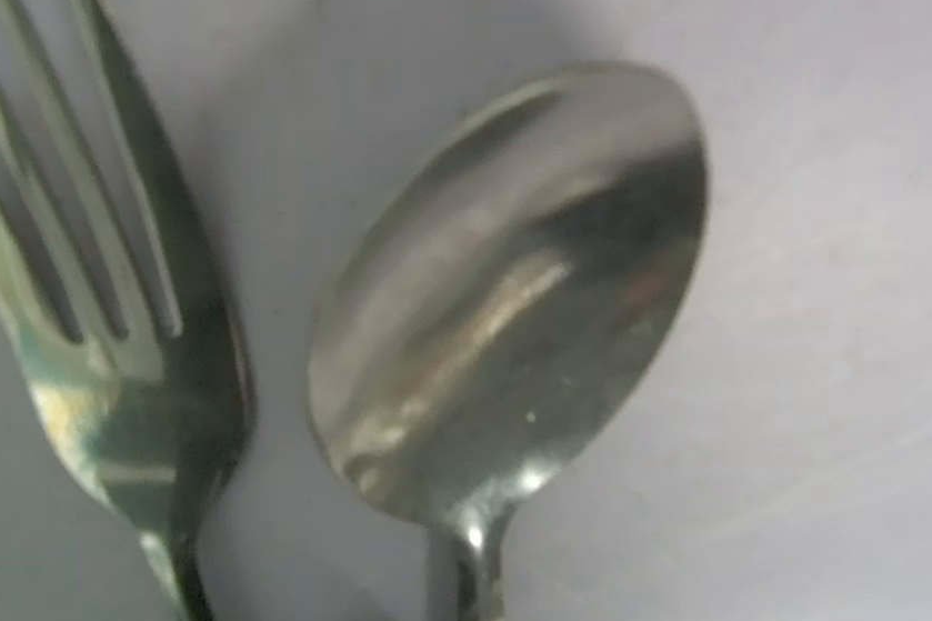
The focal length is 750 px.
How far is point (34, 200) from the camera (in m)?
0.072
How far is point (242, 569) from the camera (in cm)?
8.8
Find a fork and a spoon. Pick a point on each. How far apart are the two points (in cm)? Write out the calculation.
Fork: at (133, 362), depth ~ 7.7 cm
Spoon: at (414, 390), depth ~ 7.5 cm
Offset in the image plane ~ 2.9 cm
Depth offset = 7.7 - 7.5 = 0.2 cm
Distance = sqrt(offset in the image plane**2 + depth offset**2) = sqrt(2.9**2 + 0.2**2) = 2.9 cm
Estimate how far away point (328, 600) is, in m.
0.090
